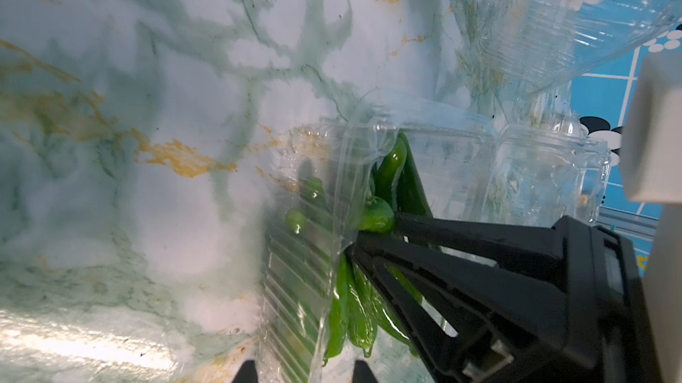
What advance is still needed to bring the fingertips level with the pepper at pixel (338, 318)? about 62 millimetres
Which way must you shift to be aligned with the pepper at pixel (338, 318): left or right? right
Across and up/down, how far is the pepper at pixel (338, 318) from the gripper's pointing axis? right 22 millimetres; down 43 millimetres
